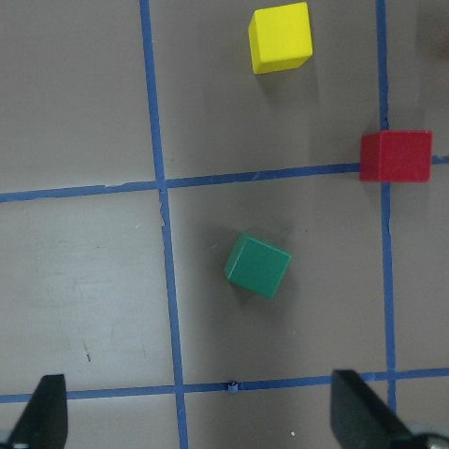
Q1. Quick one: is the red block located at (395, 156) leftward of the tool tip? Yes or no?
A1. No

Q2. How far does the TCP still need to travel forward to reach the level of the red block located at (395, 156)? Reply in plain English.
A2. Along where the gripper points, the separation between its tips and the red block located at (395, 156) is 27.1cm.

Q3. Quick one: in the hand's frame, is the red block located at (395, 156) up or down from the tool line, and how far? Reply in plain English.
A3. In the gripper frame, the vertical correction needed to align with the red block located at (395, 156) is 9.5cm up.

